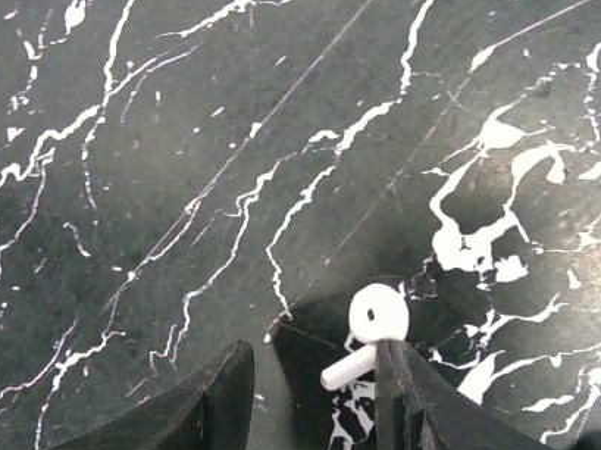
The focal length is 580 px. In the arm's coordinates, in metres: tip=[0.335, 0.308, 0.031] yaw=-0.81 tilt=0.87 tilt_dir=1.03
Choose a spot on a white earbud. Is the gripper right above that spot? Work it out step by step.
White earbud: at (378, 316)
Going straight down, the gripper lands at: (328, 342)
Error right in the image ~ 0.014 m
Error up in the image ~ 0.007 m
Image right, in the arm's axes = (cos(yaw), sin(yaw)) = (cos(-0.81), sin(-0.81)) = (0.689, -0.724)
Image up, in the arm's axes = (-sin(yaw), cos(yaw)) = (0.724, 0.689)
Move = error right * image right + error up * image up = 0.014 * (0.689, -0.724) + 0.007 * (0.724, 0.689) = (0.015, -0.005) m
Target = tip + move = (0.335, 0.308) + (0.015, -0.005) = (0.350, 0.303) m
Length of the move = sqrt(0.015**2 + (-0.005)**2) = 0.016 m
Lined up (within 0.02 m)? 0.016 < 0.02, so yes
